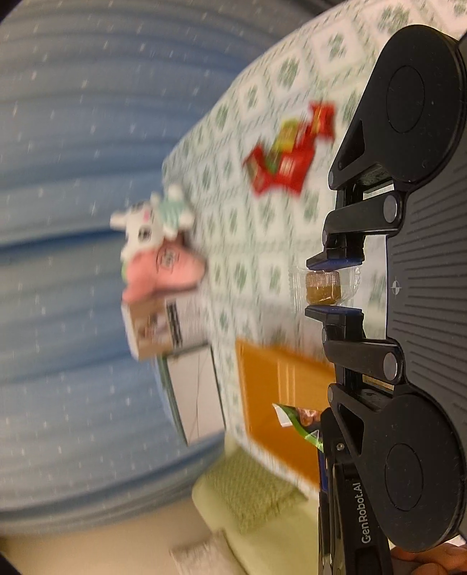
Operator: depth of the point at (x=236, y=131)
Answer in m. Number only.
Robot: 0.412
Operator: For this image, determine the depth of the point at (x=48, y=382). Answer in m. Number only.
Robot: 0.735
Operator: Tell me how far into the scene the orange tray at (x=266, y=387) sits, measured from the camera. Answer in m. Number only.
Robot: 0.451
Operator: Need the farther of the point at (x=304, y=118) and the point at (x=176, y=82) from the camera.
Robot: point at (x=176, y=82)
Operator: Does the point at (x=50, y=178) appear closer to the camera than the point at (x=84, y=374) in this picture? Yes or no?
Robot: Yes.
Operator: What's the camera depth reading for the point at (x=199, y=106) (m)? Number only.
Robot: 0.766
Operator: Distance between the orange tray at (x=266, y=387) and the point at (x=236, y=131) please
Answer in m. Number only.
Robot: 0.452
